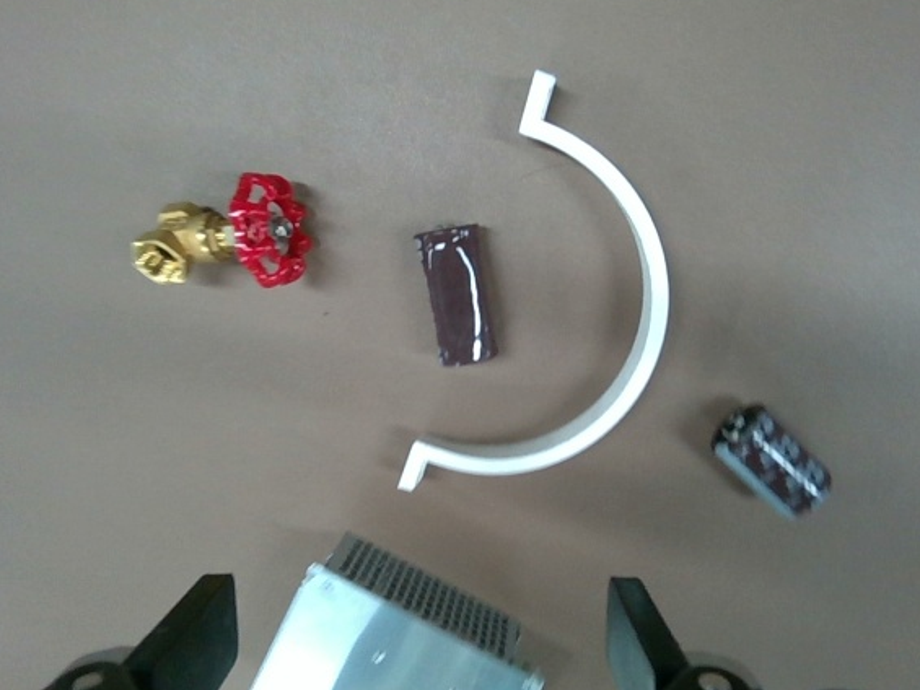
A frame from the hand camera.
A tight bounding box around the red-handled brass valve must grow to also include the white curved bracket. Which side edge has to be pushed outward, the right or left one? right
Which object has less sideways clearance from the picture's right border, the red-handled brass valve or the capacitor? the capacitor
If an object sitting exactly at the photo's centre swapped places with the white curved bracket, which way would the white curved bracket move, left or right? left
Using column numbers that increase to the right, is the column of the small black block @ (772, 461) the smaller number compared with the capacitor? no
